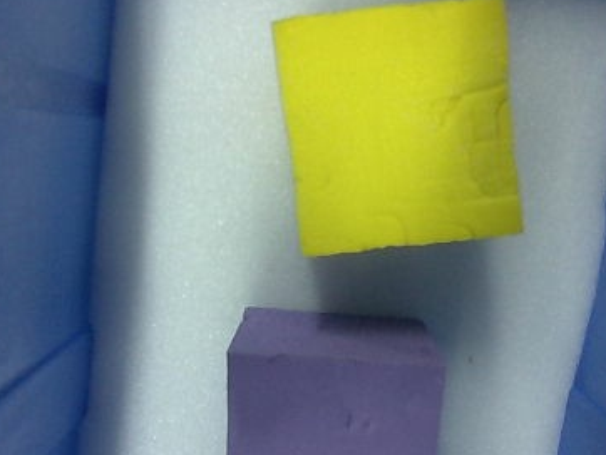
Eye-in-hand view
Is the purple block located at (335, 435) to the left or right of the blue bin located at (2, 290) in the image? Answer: right
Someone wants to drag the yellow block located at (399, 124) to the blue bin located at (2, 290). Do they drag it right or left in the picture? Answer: left
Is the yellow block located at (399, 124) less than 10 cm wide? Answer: Yes.
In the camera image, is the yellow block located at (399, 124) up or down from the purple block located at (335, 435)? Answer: up
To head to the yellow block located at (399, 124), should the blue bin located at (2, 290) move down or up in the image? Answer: up
